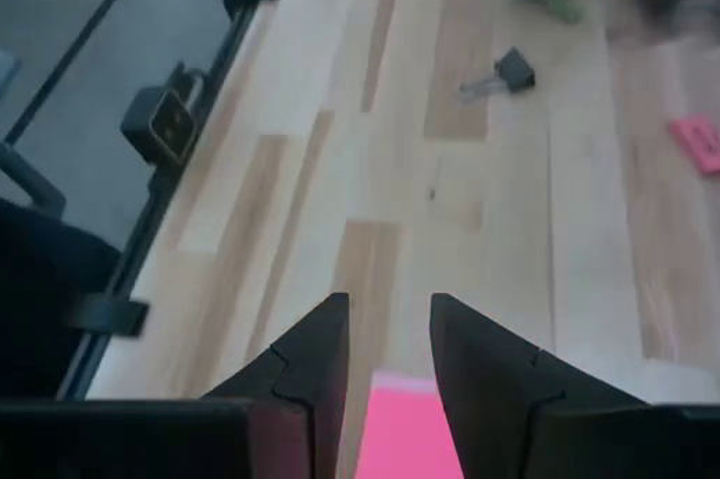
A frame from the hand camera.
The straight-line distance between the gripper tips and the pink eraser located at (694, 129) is 301 millimetres.
